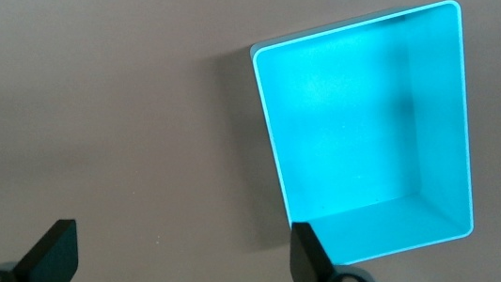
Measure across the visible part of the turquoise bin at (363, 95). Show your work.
Actual size ≈ 25.6 cm
Opposite edges: (275, 158), (466, 114)
Size in the image = √((466 − 275)² + (158 − 114)²) = 196 px
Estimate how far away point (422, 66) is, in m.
0.513
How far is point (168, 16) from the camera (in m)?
0.494
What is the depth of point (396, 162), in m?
0.570
